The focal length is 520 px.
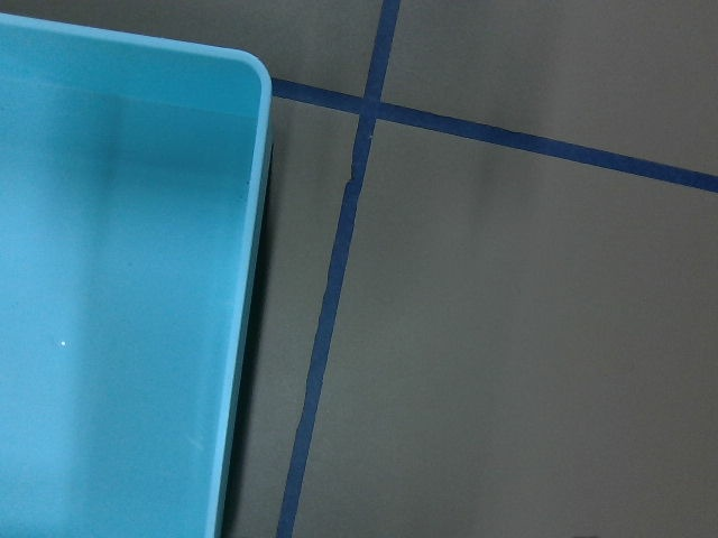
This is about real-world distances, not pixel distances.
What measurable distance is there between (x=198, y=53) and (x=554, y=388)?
0.949 ft

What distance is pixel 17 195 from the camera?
30.9cm

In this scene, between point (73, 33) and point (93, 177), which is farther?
point (93, 177)

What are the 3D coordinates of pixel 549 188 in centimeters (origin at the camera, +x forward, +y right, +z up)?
(32.9, 12.0, 5.0)

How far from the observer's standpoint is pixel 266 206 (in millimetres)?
319

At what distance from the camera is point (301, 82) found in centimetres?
31.4

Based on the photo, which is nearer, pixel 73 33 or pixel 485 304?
pixel 73 33

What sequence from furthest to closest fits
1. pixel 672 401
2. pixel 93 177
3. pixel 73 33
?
1. pixel 672 401
2. pixel 93 177
3. pixel 73 33

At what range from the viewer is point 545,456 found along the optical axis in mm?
348

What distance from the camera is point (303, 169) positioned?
1.045 feet

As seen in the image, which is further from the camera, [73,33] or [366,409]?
[366,409]

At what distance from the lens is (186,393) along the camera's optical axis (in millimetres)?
328

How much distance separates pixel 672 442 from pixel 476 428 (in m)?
0.14

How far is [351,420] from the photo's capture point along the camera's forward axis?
1.106 feet

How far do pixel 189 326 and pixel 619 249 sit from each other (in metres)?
0.28

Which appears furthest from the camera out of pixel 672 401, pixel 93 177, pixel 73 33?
pixel 672 401

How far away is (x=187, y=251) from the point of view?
0.32m

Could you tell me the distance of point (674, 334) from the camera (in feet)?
1.13

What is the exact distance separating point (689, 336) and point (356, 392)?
0.23 metres

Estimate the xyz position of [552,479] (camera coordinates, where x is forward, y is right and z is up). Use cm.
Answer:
(35.0, 13.0, -14.3)

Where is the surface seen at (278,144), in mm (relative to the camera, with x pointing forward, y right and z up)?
(316, -50, 75)

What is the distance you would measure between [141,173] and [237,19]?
10.8cm

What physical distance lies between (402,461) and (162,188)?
0.23 meters
